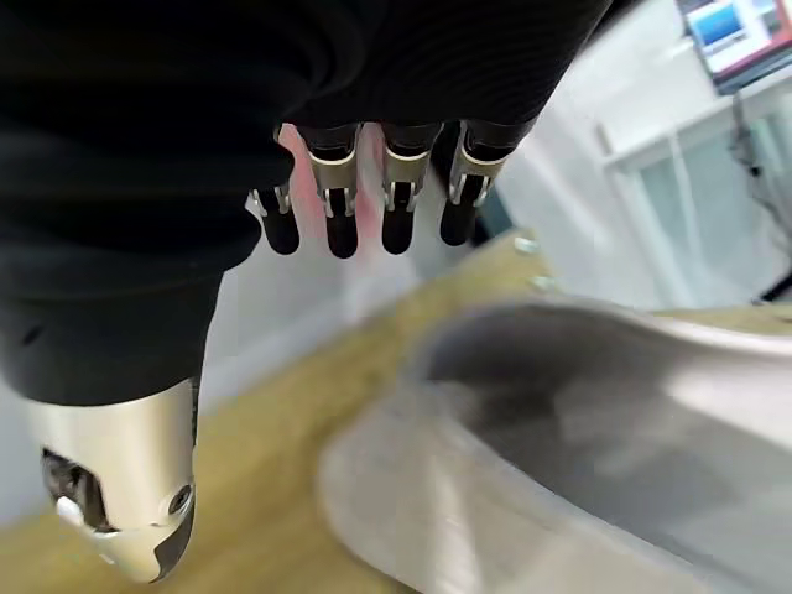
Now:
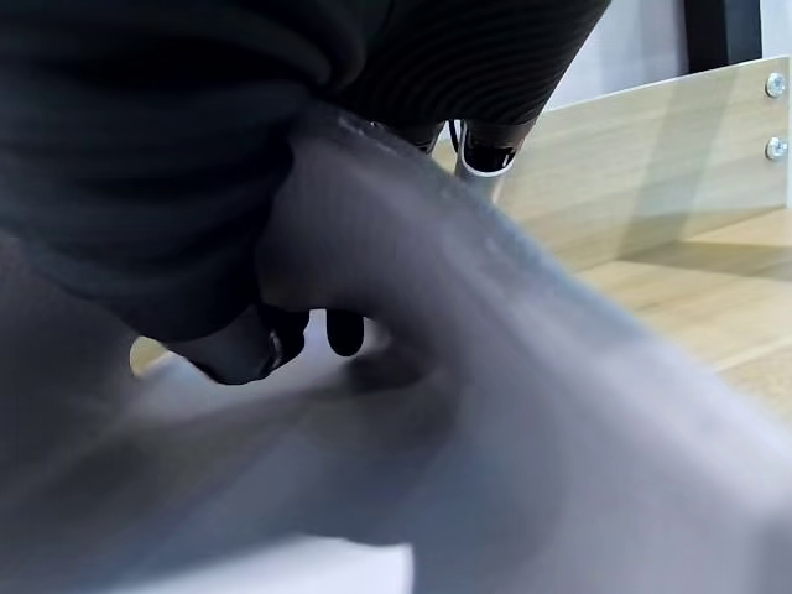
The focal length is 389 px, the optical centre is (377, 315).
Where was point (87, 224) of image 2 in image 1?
on the gripper
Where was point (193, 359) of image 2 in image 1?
on the gripper
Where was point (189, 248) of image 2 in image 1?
on the gripper
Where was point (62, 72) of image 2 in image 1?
on the gripper
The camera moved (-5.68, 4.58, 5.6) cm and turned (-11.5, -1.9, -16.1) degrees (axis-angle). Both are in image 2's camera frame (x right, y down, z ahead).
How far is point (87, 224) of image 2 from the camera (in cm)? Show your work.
In image 1: it moves with the camera, so can't triangulate
Depth ~ 5.4 cm
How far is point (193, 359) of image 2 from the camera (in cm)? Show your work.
In image 1: it moves with the camera, so can't triangulate
Depth ~ 8.9 cm
